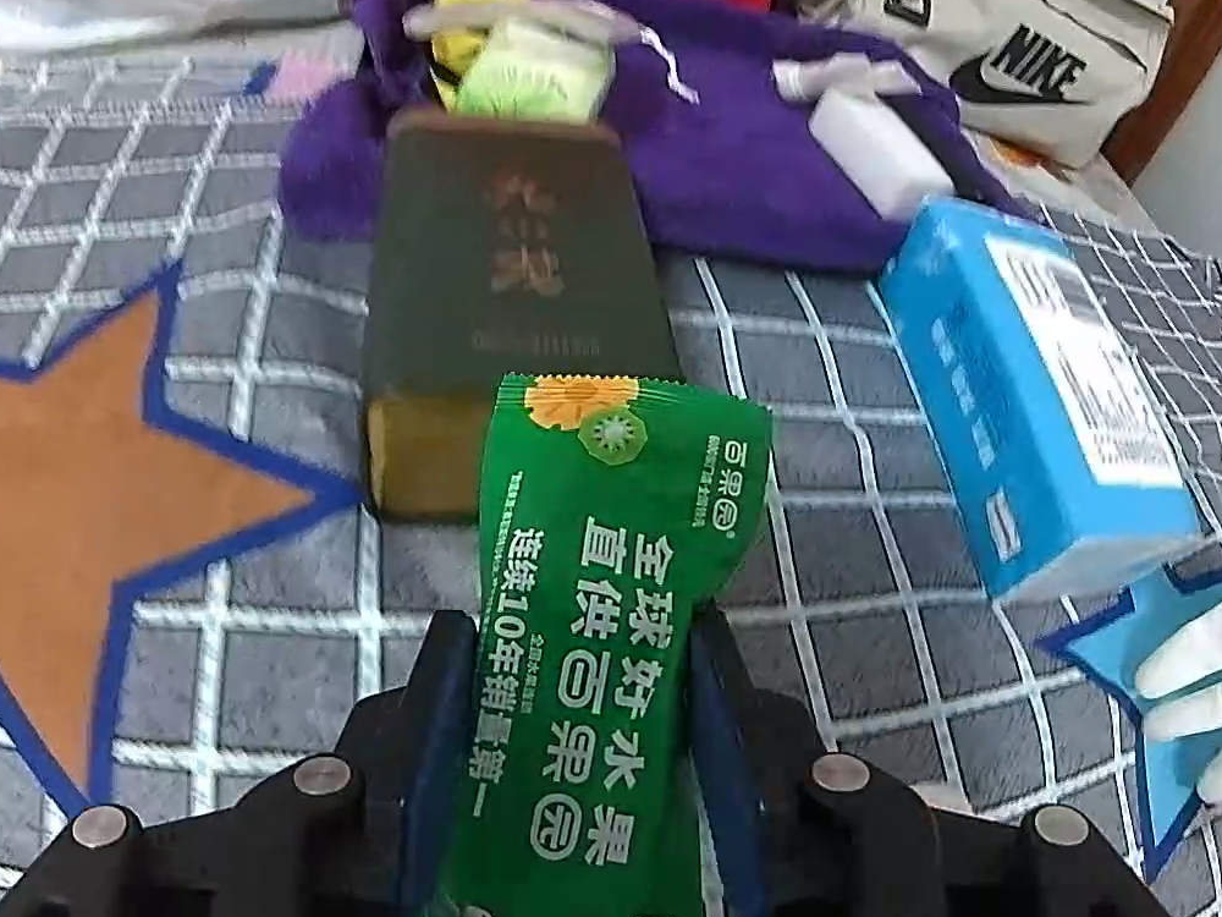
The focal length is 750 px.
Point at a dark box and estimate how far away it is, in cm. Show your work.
Location: (511, 291)
Edges: (367, 307), (673, 336)
Size in the image = sqrt((673 - 367)**2 + (336 - 307)**2) = 307 px
True size ~ 7.6 cm
Distance from the camera = focal length * true size / size in the image = 750 * 7.6 / 307 = 18.6 cm
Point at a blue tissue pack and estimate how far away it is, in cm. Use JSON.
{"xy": [1036, 401], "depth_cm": 22.0}
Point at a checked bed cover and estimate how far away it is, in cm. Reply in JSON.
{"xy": [224, 695], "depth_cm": 16.9}
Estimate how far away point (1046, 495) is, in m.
0.209
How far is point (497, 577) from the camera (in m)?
0.121
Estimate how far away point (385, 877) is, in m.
0.066
